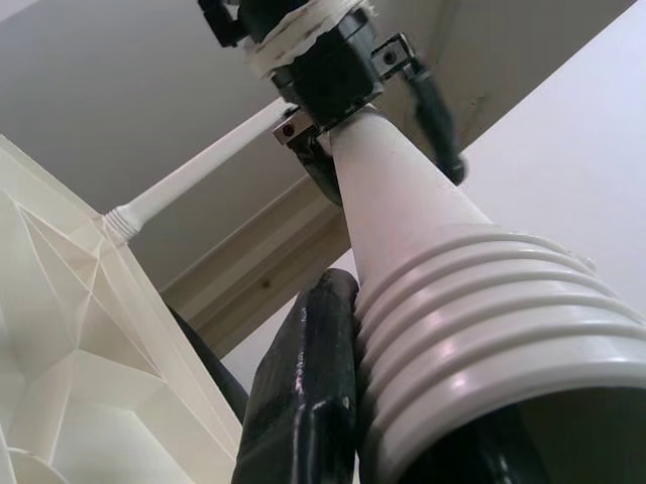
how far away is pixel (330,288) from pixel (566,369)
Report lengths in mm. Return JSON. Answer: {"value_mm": 38}
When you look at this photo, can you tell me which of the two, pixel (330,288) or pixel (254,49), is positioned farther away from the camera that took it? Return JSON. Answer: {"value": "pixel (254,49)"}
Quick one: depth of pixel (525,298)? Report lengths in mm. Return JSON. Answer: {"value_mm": 61}
